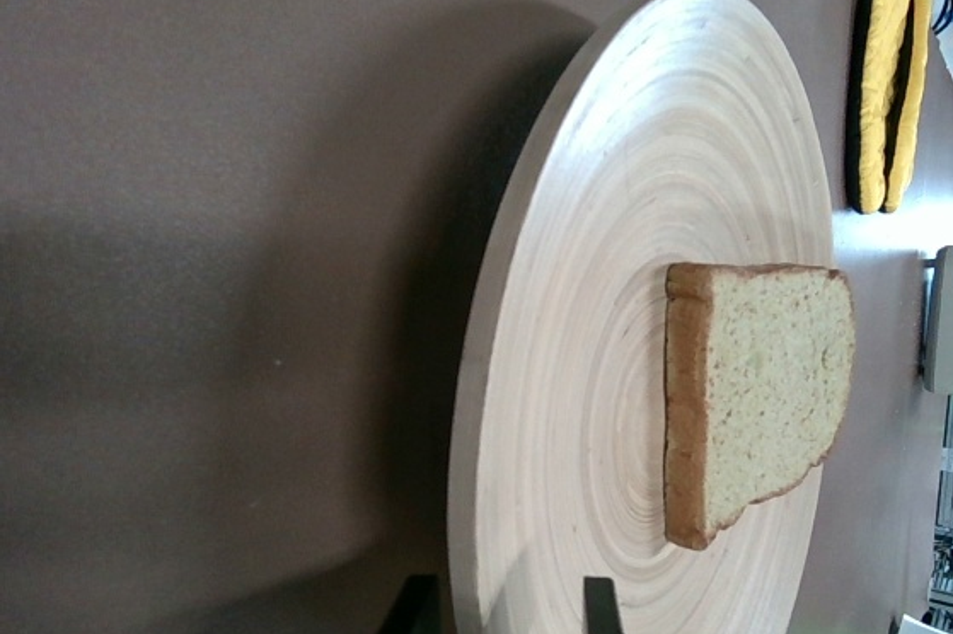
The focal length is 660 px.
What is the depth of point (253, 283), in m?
0.139
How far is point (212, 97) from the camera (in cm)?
12.8
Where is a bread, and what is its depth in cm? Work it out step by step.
Position in the image: (759, 334)
Endpoints: (760, 266), (760, 500)
Apparent span = 500 - 266 = 234 px
Actual span ≈ 10.8 cm
Depth = focal length * actual span / apparent span = 660 * 10.8 / 234 = 30.5 cm
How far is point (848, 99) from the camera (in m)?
0.543
